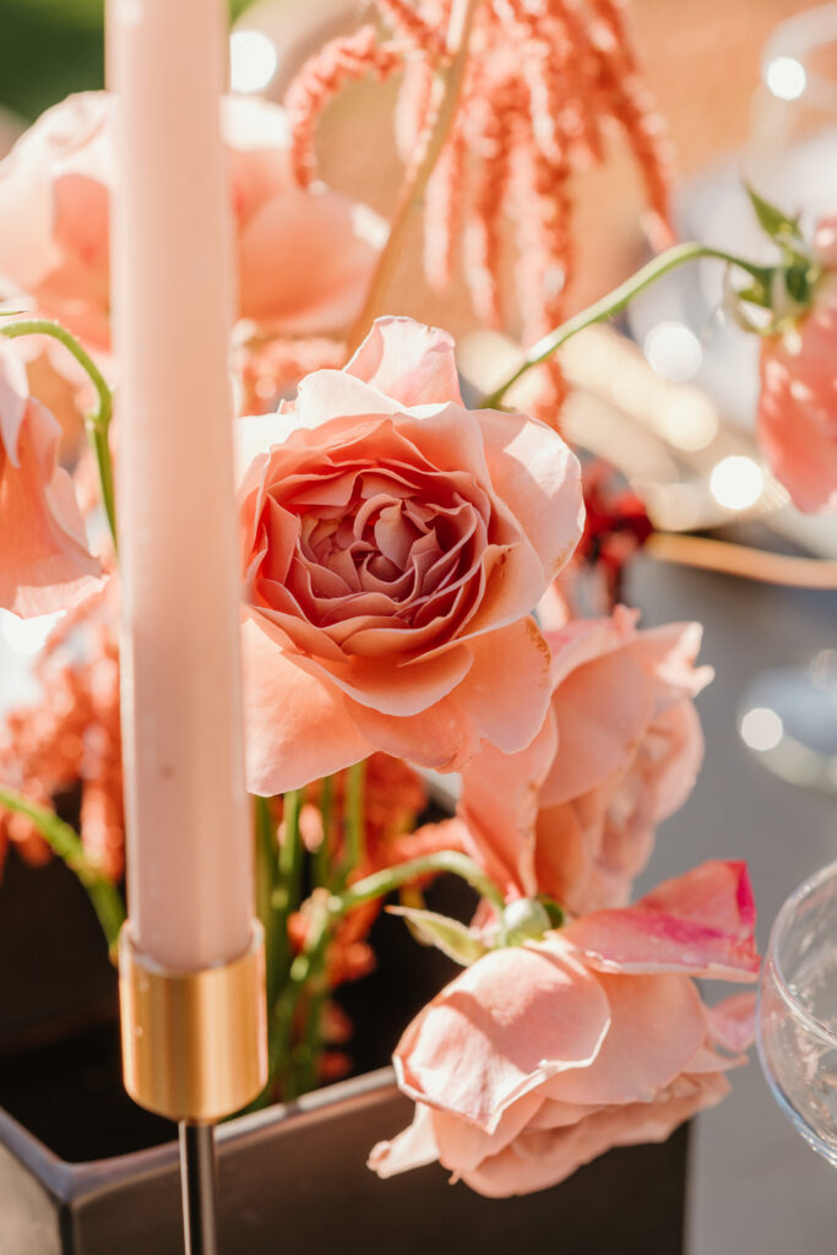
How wide is the gold candle holder where the fingers would close on it? Reply in plain English. Answer: Somewhere near 2.3cm.
How wide is the green leaf near (441, 934) where the fingers would close on it? Reply in plain English. Answer: Somewhere near 0.7cm.
How wide is the green stem near (619, 304) where the fingers would close on it? Reply in plain English. Answer: Somewhere near 0.4cm.
What is the maximum extent of the open rose bloom near (397, 568)? Reply in plain English. Answer: I'd put the open rose bloom near (397, 568) at 7.8cm.
I'd like to know the distance between the magenta petal near (677, 928) and the green stem near (619, 304). Reply in plain English. Answer: That's roughly 12.7cm.
